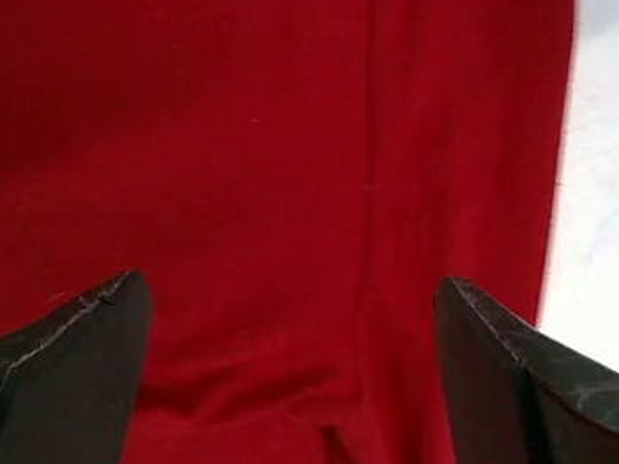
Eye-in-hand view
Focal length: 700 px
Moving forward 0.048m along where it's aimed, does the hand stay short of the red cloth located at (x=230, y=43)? Yes
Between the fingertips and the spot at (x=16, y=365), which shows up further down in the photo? The spot at (x=16, y=365)
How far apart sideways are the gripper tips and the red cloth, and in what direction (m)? Left: 0.020m
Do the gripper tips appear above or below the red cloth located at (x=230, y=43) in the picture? Below
